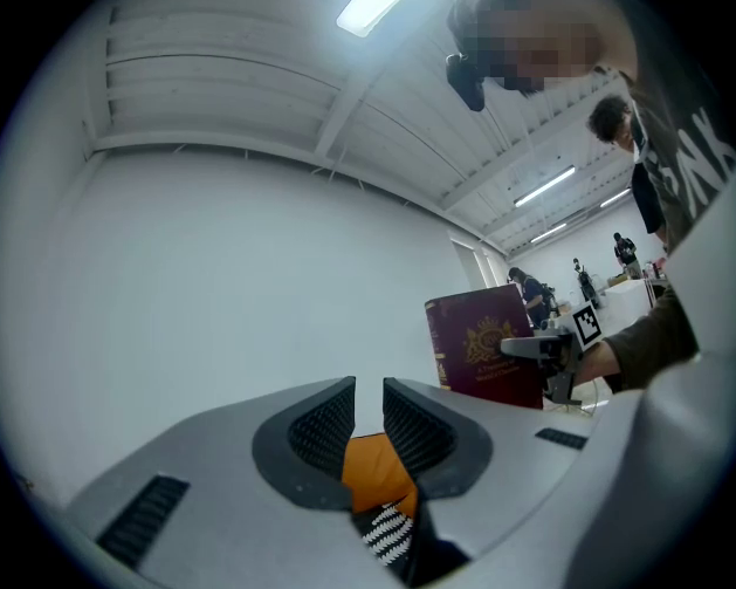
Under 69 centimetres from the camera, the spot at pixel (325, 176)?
no
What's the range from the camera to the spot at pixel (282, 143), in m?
Approximately 0.992 metres.
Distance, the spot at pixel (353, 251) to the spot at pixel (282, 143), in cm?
Just about 100.2 centimetres.
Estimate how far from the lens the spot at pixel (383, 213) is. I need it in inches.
Depth: 67.3 inches.
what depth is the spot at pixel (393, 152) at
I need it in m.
Roughly 1.456 metres from the viewpoint.
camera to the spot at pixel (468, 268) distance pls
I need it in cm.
The depth is 297.2 centimetres.
